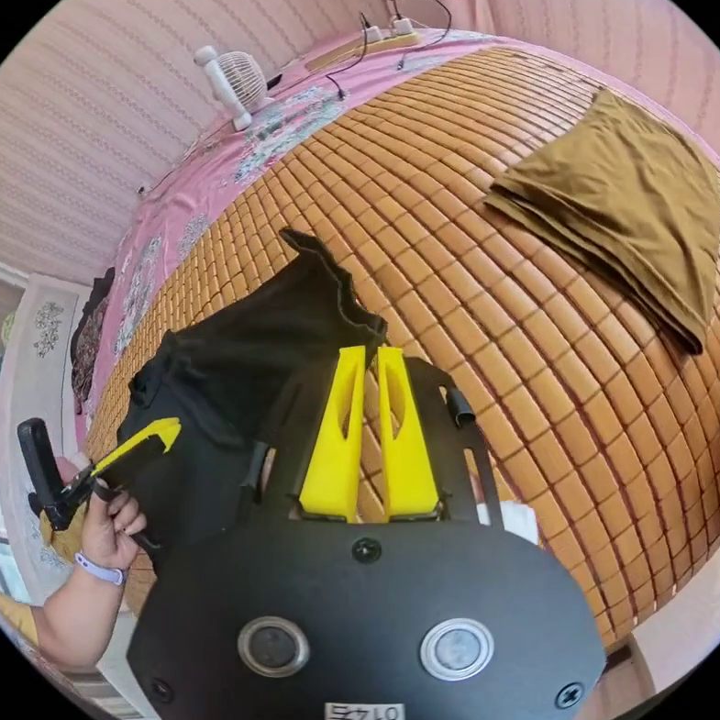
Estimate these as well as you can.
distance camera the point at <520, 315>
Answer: 18.5 centimeters.
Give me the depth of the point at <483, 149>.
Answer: 22.2 centimeters.
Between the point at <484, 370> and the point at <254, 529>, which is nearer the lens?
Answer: The point at <254, 529>.
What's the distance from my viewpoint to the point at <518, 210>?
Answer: 19.1 centimeters.
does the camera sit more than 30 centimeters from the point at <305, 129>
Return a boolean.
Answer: True
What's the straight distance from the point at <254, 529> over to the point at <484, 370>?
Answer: 19.1 centimeters.
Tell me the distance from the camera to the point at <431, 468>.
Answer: 6.7 centimeters.
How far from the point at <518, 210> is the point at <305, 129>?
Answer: 48.2 centimeters.
